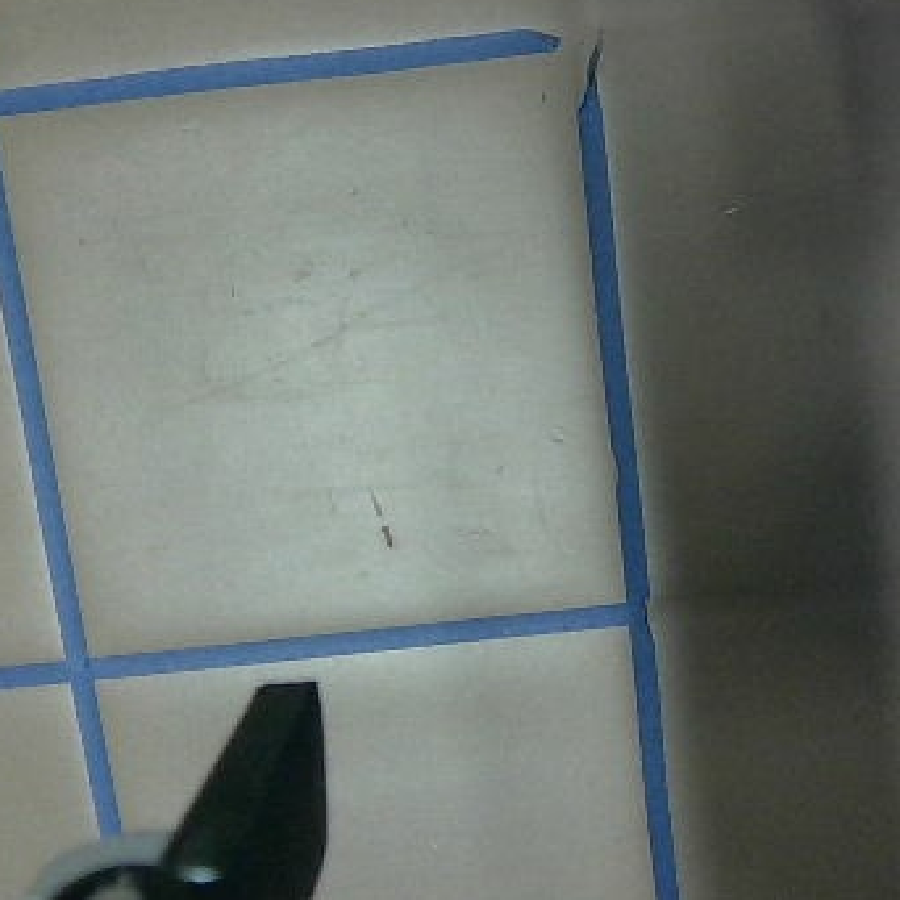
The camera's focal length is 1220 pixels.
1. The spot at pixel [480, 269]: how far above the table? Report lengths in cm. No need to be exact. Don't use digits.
Zero centimetres.
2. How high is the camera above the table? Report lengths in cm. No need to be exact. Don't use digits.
Forty-nine centimetres.
